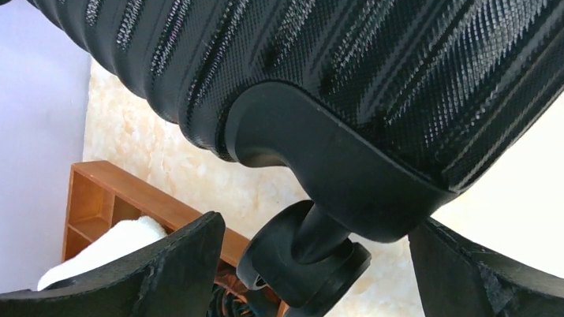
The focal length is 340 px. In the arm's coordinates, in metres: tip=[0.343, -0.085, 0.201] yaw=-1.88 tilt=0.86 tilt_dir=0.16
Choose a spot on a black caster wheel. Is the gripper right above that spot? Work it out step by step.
Black caster wheel: at (310, 285)
Spot straight below the gripper: (408, 176)
Offset right in the picture: about 0.003 m
Offset up in the picture: about -0.025 m
Picture right, in the arm's axes = (cos(yaw), sin(yaw)) = (cos(-1.88), sin(-1.88)) = (-0.304, -0.953)
Picture up, in the arm's axes = (-sin(yaw), cos(yaw)) = (0.953, -0.304)
Move = offset right * picture right + offset up * picture up = 0.003 * (-0.304, -0.953) + (-0.025) * (0.953, -0.304) = (-0.025, 0.005) m
Target = tip + move = (0.343, -0.085) + (-0.025, 0.005) = (0.318, -0.080) m
Length of the move = sqrt((-0.025)^2 + 0.005^2) = 0.025 m
Lined up (within 0.02 m)? 0.025 >= 0.02, so no
